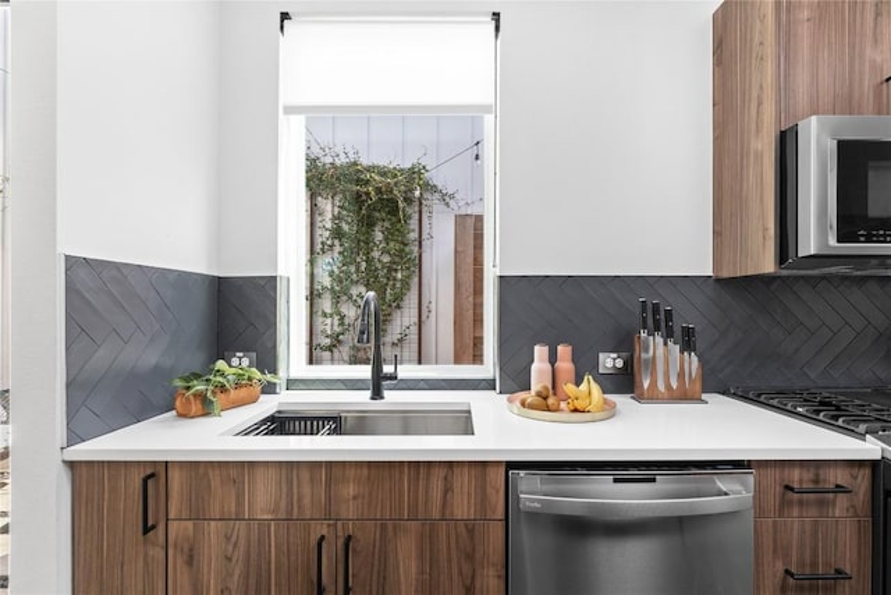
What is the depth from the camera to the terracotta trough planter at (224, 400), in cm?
185.9
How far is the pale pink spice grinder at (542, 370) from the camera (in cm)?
202.3
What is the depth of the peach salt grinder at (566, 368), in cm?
204.1
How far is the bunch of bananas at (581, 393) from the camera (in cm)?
174.9
